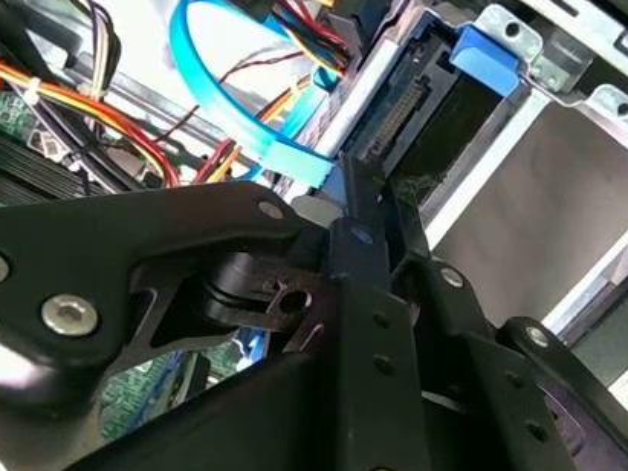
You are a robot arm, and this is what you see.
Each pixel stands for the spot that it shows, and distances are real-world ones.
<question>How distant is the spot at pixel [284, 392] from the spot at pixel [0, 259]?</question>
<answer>around 4 centimeters</answer>
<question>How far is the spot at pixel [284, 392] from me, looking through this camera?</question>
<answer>around 8 centimeters</answer>
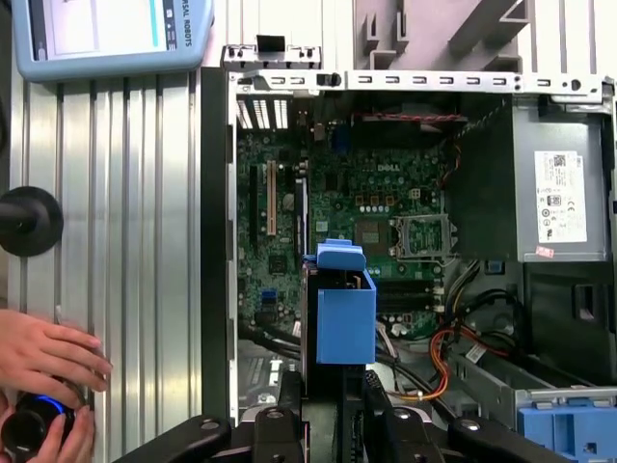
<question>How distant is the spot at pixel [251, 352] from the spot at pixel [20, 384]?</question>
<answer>around 24 centimeters</answer>
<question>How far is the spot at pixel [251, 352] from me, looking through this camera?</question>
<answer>around 45 centimeters</answer>
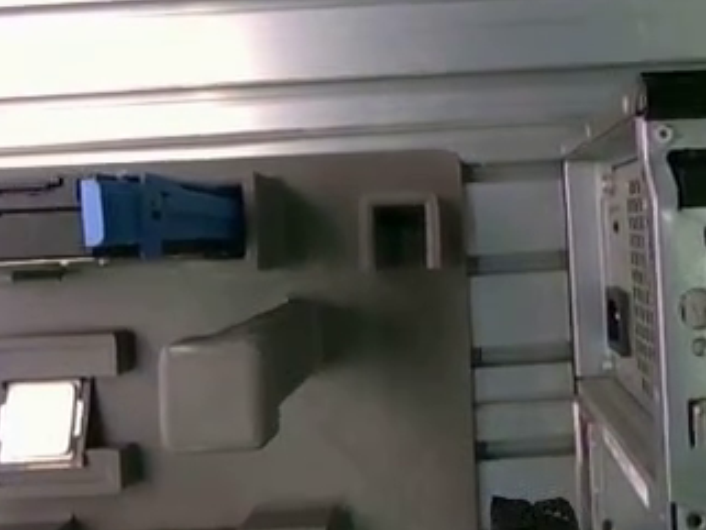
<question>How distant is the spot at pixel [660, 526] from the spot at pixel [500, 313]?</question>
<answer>around 17 centimeters</answer>
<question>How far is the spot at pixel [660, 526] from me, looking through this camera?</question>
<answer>around 21 centimeters</answer>
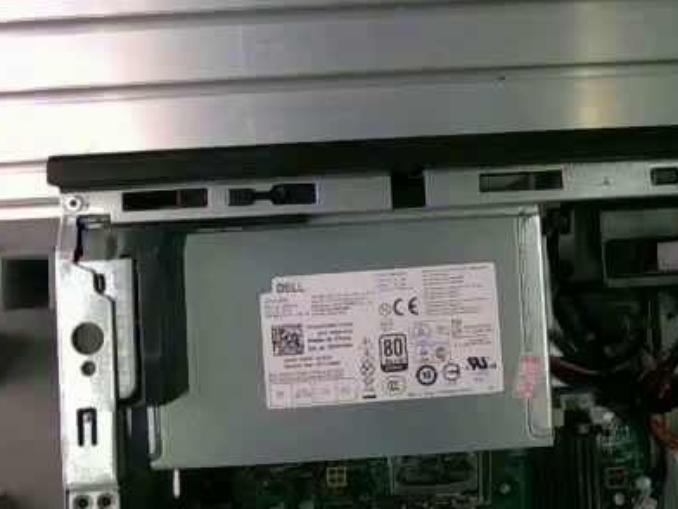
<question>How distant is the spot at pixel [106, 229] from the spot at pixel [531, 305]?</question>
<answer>around 14 centimeters</answer>
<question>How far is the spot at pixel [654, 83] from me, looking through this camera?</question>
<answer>around 38 centimeters</answer>
